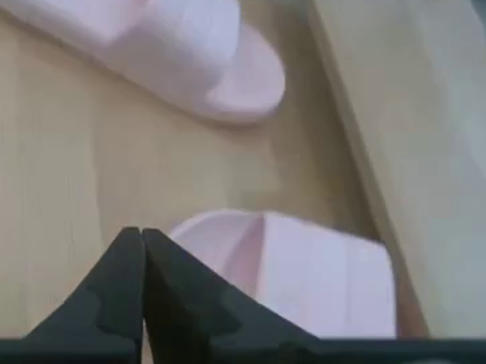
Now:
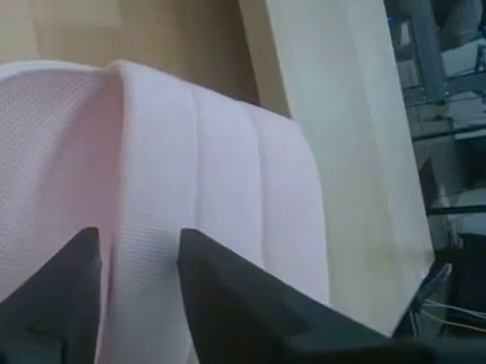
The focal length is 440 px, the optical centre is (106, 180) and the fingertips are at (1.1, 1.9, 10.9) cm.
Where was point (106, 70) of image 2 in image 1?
[257, 214]
